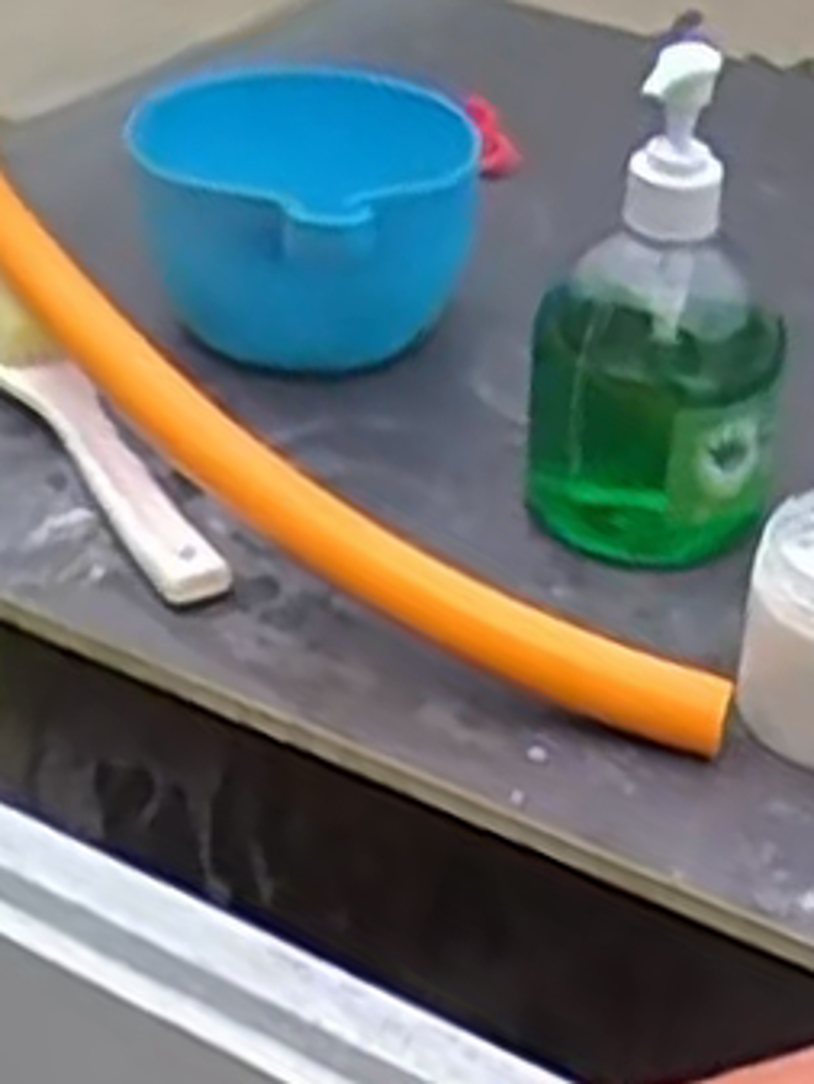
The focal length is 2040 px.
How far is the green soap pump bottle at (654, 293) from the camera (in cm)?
69.2
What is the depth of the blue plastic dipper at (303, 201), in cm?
80.5
